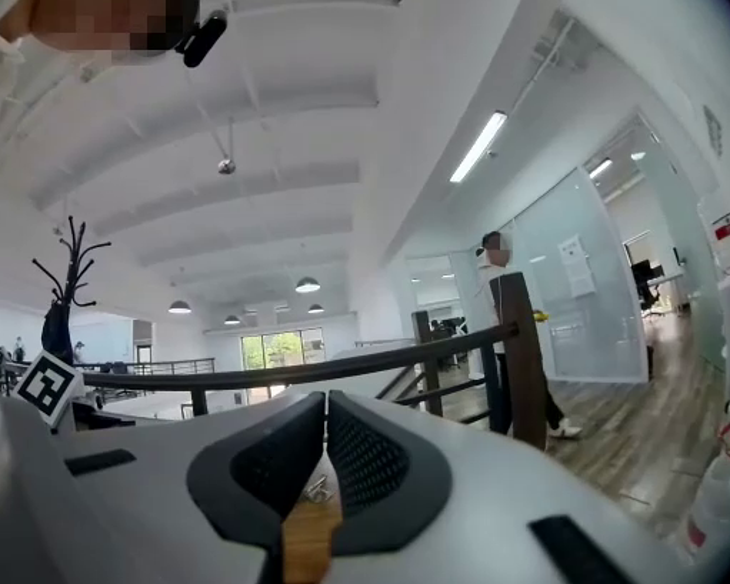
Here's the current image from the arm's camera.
Operator: What's the straight distance from the surface at column 299, row 250 over to the surface at column 372, row 379? Report lengths in feet. Roughly is fine.
Robot: Taking depth into account, the surface at column 299, row 250 and the surface at column 372, row 379 are 12 feet apart.
Operator: What's the straight distance from the surface at column 203, row 153 over to the surface at column 467, row 103? Report lengths in feet. Roughly is fine.
Robot: Taking depth into account, the surface at column 203, row 153 and the surface at column 467, row 103 are 10 feet apart.
Operator: What's the straight distance from the surface at column 269, row 159 over to the surface at column 409, row 293? Report lengths in feet. Roughly is fine.
Robot: Taking depth into account, the surface at column 269, row 159 and the surface at column 409, row 293 are 10 feet apart.
Operator: How far back from the surface at column 269, row 159 is the surface at column 409, row 293 along the optical axis? Report lengths in feet. Roughly is fine.
Robot: Relative to the surface at column 269, row 159, the surface at column 409, row 293 is further back by 3 feet.
Operator: the surface at column 372, row 379 further from lens than the surface at column 299, row 250
(yes/no)
Robot: no
Operator: Tell me how far into the scene the surface at column 203, row 153 sits, measured from the camera. Report lengths in feet. Roughly is fine.
Robot: The surface at column 203, row 153 appears at a camera distance of 7 feet.
